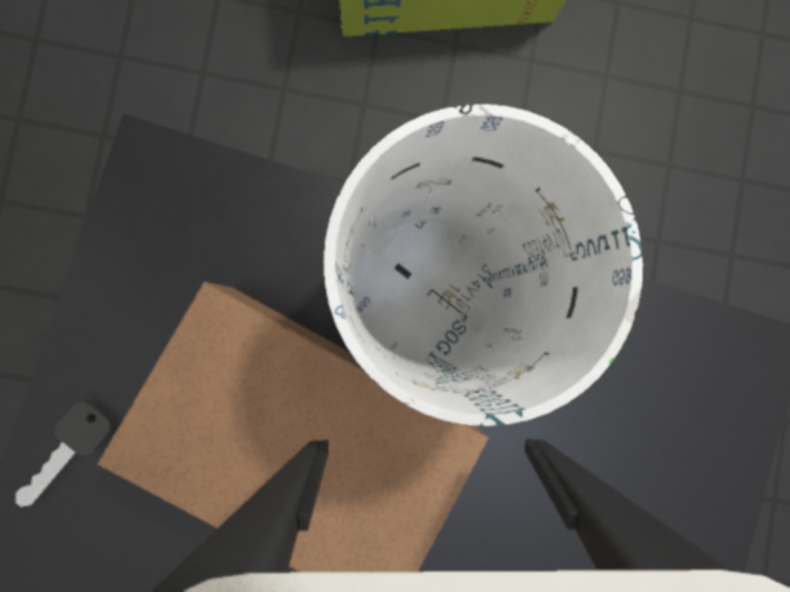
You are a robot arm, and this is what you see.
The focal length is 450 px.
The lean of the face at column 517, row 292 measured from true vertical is 1°.
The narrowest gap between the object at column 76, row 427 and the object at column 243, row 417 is 14 mm.
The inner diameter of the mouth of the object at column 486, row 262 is 64 mm.
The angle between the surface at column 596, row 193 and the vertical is 0°.
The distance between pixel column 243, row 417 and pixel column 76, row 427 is 85 mm.
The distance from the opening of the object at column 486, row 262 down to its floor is 107 mm.
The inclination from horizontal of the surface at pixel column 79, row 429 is 1°.
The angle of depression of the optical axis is 86°.
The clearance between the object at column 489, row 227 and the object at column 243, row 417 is 7 mm.
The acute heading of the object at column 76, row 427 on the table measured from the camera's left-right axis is 51°.
